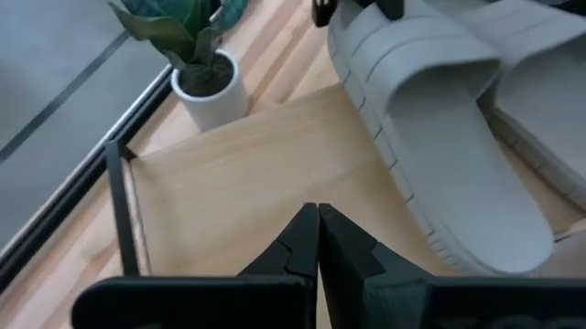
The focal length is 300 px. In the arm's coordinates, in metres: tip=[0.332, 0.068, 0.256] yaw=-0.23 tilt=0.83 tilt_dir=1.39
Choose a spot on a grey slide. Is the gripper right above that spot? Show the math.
Grey slide: pixel (479, 206)
Spot straight below the gripper: (319, 269)
Gap right in the picture ~ 0.107 m
Gap up in the picture ~ 0.032 m
Picture right, in the arm's axes = (cos(yaw), sin(yaw)) = (cos(-0.23), sin(-0.23)) = (0.974, -0.228)
Picture up, in the arm's axes = (-sin(yaw), cos(yaw)) = (0.228, 0.974)
Move = gap right * picture right + gap up * picture up = 0.107 * (0.974, -0.228) + 0.032 * (0.228, 0.974) = (0.112, 0.007) m
Target = tip + move = (0.332, 0.068) + (0.112, 0.007) = (0.444, 0.075) m
Distance to move = sqrt(0.112**2 + 0.007**2) = 0.112 m
Lined up (within 0.02 m)? 0.112 >= 0.02, so no
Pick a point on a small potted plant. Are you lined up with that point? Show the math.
Small potted plant: pixel (184, 26)
Spot straight below the gripper: (319, 269)
Gap right in the picture ~ -0.126 m
Gap up in the picture ~ 0.229 m
Picture right, in the arm's axes = (cos(yaw), sin(yaw)) = (cos(-0.23), sin(-0.23)) = (0.974, -0.228)
Picture up, in the arm's axes = (-sin(yaw), cos(yaw)) = (0.228, 0.974)
Move = gap right * picture right + gap up * picture up = -0.126 * (0.974, -0.228) + 0.229 * (0.228, 0.974) = (-0.071, 0.252) m
Target = tip + move = (0.332, 0.068) + (-0.071, 0.252) = (0.261, 0.320) m
Distance to move = sqrt((-0.071)**2 + 0.252**2) = 0.262 m
Lined up (within 0.02 m)? 0.262 >= 0.02, so no
